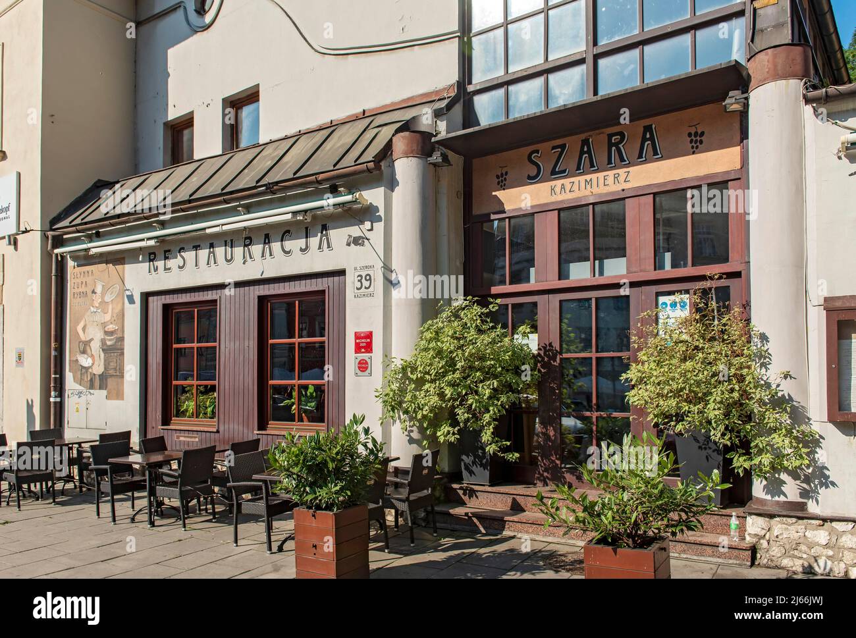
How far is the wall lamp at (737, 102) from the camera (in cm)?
670.7
